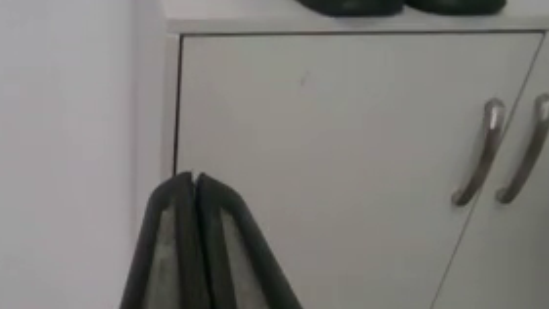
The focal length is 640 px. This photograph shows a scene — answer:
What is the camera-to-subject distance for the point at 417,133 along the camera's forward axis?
1.499 ft

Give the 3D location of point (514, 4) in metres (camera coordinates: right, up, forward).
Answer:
(0.146, 0.092, 0.449)

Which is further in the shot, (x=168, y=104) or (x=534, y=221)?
(x=534, y=221)

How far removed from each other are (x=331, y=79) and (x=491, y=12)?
0.104 meters

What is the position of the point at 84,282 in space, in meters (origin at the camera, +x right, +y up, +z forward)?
(-0.245, -0.164, 0.784)

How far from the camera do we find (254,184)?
440mm

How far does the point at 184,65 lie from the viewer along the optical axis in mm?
376

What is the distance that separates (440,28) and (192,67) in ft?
0.498

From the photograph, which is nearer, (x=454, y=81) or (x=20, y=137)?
(x=454, y=81)

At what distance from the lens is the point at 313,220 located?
47.5 centimetres

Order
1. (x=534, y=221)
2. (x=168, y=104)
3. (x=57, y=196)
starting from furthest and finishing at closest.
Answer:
1. (x=57, y=196)
2. (x=534, y=221)
3. (x=168, y=104)

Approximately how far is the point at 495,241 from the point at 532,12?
0.183m

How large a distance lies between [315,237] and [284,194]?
0.175ft

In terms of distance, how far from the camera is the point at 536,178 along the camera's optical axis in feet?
1.672

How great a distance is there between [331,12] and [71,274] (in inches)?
20.90

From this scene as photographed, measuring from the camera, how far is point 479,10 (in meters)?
0.422

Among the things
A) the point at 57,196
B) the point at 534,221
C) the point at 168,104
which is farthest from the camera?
the point at 57,196

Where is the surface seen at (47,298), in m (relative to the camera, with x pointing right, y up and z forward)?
(-0.297, -0.187, 0.783)

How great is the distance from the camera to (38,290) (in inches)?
30.35

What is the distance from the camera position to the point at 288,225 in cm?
47.0

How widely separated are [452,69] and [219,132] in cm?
15.1

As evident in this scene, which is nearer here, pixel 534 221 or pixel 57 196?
pixel 534 221

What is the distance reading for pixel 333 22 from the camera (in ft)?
1.289
